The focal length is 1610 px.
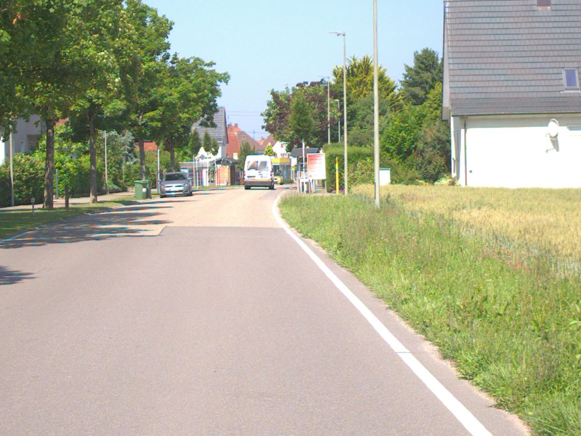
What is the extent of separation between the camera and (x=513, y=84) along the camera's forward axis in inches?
3131

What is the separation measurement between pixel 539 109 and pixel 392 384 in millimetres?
68330

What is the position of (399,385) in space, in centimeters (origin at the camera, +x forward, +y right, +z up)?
(1113, 75, -114)

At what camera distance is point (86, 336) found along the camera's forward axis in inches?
558

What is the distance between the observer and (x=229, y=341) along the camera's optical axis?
14.0 m

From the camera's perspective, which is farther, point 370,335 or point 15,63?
point 15,63

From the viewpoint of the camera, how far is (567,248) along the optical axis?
21.1 metres

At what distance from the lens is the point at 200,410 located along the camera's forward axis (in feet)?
33.1

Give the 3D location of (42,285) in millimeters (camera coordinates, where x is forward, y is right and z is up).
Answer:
(20799, -3213, -866)

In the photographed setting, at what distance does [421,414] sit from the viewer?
995 cm

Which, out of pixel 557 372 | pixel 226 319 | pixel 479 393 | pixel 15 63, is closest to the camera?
pixel 557 372

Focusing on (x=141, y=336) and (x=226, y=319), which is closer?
(x=141, y=336)

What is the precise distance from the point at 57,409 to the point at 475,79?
70.9 metres

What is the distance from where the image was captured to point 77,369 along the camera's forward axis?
39.3 ft

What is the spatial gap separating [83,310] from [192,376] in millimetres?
5261

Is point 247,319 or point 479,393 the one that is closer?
point 479,393

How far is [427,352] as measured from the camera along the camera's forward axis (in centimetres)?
1337

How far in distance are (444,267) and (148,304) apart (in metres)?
3.70

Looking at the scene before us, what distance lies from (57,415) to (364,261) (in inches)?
560

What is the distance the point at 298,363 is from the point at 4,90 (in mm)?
29369

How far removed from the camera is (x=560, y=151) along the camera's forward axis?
7870 cm

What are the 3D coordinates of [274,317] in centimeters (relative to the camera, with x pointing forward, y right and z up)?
(1621, -16, -99)

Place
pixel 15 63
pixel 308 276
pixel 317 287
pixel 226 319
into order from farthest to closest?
pixel 15 63
pixel 308 276
pixel 317 287
pixel 226 319
